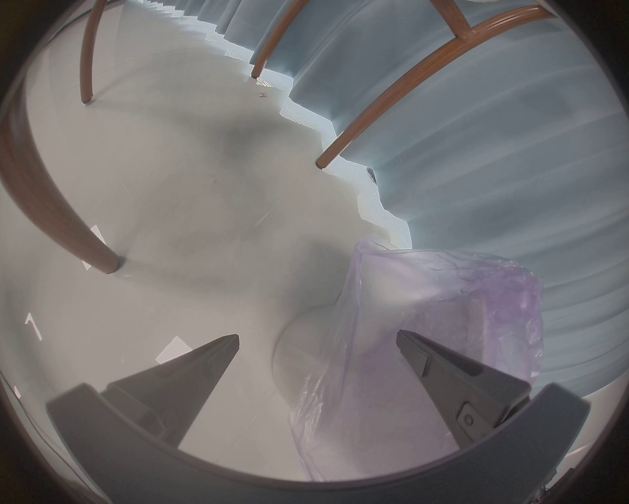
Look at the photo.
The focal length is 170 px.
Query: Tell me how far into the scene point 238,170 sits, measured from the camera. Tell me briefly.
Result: 9.7 inches from the camera.
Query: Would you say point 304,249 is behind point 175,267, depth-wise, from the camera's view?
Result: Yes.
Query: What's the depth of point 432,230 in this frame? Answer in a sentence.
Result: It's roughly 16.7 inches from the lens.
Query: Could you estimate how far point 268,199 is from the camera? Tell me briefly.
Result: Depth: 10.6 inches.
